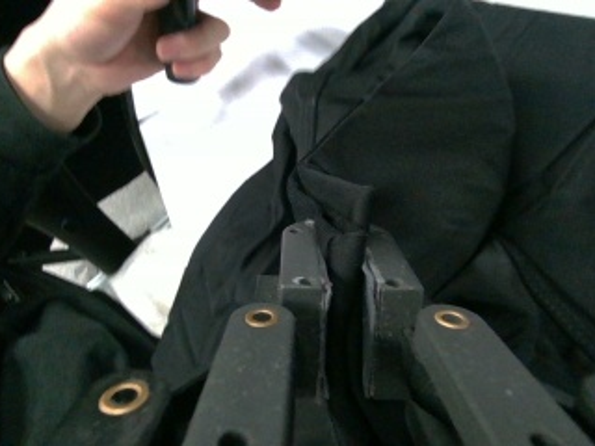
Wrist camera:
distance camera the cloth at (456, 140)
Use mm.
137
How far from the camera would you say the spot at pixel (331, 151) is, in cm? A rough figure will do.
14
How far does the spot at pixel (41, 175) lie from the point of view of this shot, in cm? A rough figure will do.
31
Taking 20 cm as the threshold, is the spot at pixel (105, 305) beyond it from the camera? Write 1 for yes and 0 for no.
1
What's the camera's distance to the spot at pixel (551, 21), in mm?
180
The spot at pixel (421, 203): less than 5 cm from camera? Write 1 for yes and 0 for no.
0
